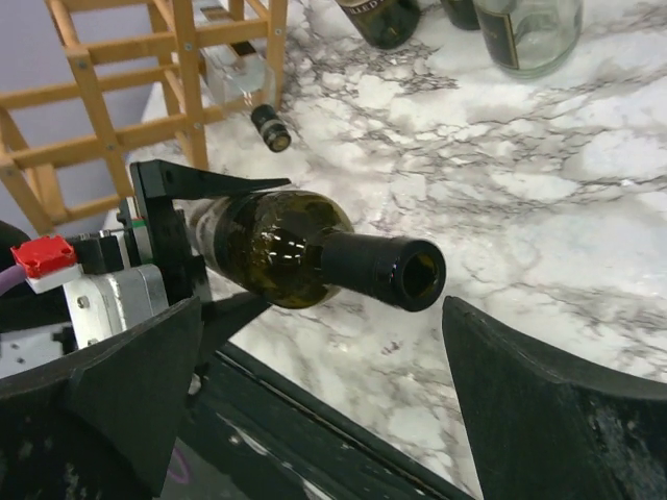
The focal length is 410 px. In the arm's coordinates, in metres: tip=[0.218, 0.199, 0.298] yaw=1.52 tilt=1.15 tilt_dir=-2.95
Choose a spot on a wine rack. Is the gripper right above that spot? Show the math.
Wine rack: pixel (181, 119)
Spot straight below the gripper: (476, 328)
Gap right in the image ~ -0.310 m
Gap up in the image ~ 0.262 m
Image right, in the arm's axes = (cos(yaw), sin(yaw)) = (cos(1.52), sin(1.52)) = (0.051, 0.999)
Image up, in the arm's axes = (-sin(yaw), cos(yaw)) = (-0.999, 0.051)
Move = gap right * image right + gap up * image up = -0.310 * (0.051, 0.999) + 0.262 * (-0.999, 0.051) = (-0.278, -0.296) m
Target = tip + move = (0.218, 0.199) + (-0.278, -0.296) = (-0.060, -0.097) m
Distance to move = sqrt((-0.278)**2 + (-0.296)**2) = 0.406 m
Lined up (within 0.02 m)? 0.406 >= 0.02, so no
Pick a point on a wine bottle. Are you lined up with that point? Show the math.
Wine bottle: pixel (466, 23)
Spot straight below the gripper: (476, 328)
Gap right in the image ~ 0.022 m (measured parallel to the ground, though from here the point appears left of the landing spot)
Gap up in the image ~ 0.318 m
Image right, in the arm's axes = (cos(yaw), sin(yaw)) = (cos(1.52), sin(1.52)) = (0.051, 0.999)
Image up, in the arm's axes = (-sin(yaw), cos(yaw)) = (-0.999, 0.051)
Move = gap right * image right + gap up * image up = 0.022 * (0.051, 0.999) + 0.318 * (-0.999, 0.051) = (-0.317, 0.038) m
Target = tip + move = (0.218, 0.199) + (-0.317, 0.038) = (-0.099, 0.237) m
Distance to move = sqrt((-0.317)**2 + 0.038**2) = 0.319 m
Lined up (within 0.02 m)? 0.319 >= 0.02, so no
